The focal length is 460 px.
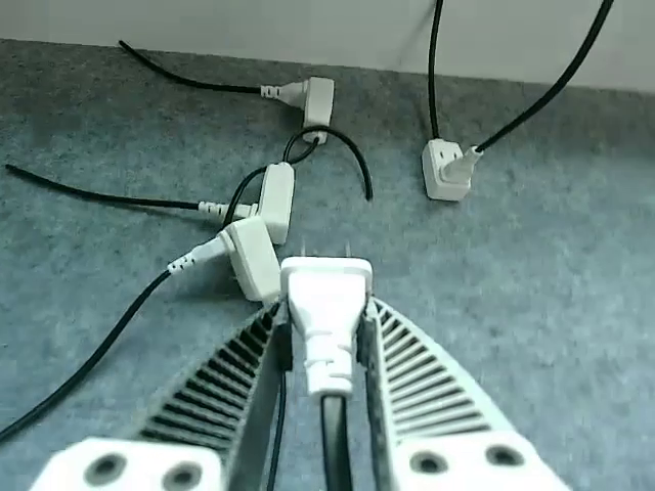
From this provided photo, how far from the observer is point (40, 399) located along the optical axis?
9.54 inches

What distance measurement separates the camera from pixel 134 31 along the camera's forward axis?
37.7 cm

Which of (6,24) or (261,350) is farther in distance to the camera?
(6,24)

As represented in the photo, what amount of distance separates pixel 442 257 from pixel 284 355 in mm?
247

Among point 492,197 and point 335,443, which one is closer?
point 335,443

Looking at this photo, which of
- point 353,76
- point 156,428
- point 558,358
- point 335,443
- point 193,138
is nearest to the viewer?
point 156,428

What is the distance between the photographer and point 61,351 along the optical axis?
25.8cm

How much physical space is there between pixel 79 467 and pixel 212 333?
0.212m

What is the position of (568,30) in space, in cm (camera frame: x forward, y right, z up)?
(43.0, 22.4, 20.1)

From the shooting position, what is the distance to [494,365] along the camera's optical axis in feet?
1.003

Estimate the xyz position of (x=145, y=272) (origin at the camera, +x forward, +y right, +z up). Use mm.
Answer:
(293, -115, -16)

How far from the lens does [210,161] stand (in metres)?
0.354

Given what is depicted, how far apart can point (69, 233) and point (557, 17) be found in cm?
43.8

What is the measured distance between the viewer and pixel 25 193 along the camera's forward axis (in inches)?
12.11

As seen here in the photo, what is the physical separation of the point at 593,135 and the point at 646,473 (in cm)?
31.7

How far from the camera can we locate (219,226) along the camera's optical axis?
32.3 centimetres

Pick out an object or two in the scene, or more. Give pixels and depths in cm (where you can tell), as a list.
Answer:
- white two-prong plug (324, 287)
- black-corded plug (473, 154): 34.3 cm

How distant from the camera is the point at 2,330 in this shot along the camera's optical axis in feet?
0.844
